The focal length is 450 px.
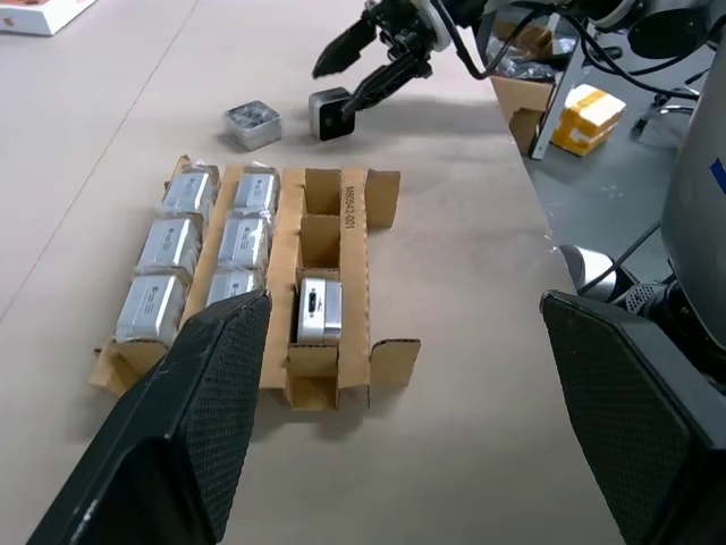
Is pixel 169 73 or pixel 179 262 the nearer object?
pixel 179 262

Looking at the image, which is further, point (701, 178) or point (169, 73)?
point (169, 73)

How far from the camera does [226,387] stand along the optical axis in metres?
0.07

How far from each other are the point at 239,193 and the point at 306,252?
5.8 centimetres

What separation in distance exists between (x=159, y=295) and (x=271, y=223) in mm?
82

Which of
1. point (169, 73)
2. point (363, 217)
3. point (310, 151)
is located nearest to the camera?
point (363, 217)

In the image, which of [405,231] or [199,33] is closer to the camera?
[405,231]

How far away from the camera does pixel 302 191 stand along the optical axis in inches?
12.36

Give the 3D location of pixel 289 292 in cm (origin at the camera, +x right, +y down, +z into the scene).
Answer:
(-4.0, 0.8, 24.9)

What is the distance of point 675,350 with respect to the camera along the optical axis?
6.9 cm

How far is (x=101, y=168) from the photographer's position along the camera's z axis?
0.38 m

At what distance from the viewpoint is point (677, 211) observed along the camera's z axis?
309mm

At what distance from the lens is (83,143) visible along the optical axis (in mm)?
398

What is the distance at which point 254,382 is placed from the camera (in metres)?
0.09

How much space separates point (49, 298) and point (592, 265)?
48.3 centimetres

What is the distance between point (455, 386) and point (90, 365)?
215mm

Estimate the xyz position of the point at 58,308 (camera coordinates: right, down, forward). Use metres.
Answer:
(-0.195, 0.020, 0.283)

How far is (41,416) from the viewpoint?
0.776 ft

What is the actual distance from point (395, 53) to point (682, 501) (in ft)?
1.32

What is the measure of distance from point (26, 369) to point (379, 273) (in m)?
0.22

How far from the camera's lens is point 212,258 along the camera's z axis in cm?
26.7

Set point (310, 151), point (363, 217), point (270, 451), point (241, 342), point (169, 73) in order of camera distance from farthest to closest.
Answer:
point (169, 73) → point (310, 151) → point (363, 217) → point (270, 451) → point (241, 342)

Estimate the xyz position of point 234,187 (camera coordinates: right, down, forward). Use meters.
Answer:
(-0.089, -0.062, 0.309)
